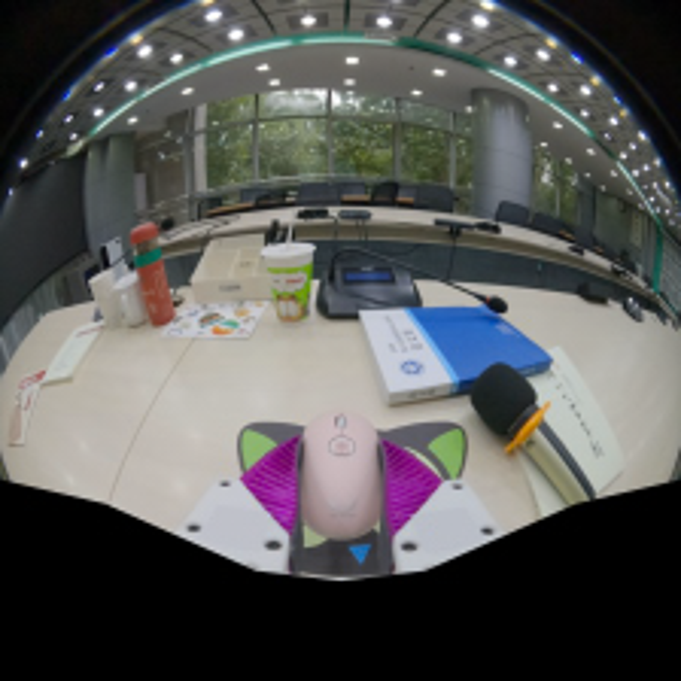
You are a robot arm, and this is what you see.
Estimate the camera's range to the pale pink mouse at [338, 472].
The pale pink mouse at [338, 472] sits about 12.5 centimetres away.

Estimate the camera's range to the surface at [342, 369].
The surface at [342, 369] sits about 37.5 centimetres away.

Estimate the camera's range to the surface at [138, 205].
The surface at [138, 205] sits about 353.0 centimetres away.

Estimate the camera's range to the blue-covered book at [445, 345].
The blue-covered book at [445, 345] sits about 37.7 centimetres away.

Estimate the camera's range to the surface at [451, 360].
The surface at [451, 360] sits about 34.4 centimetres away.

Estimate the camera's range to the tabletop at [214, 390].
The tabletop at [214, 390] sits about 33.4 centimetres away.

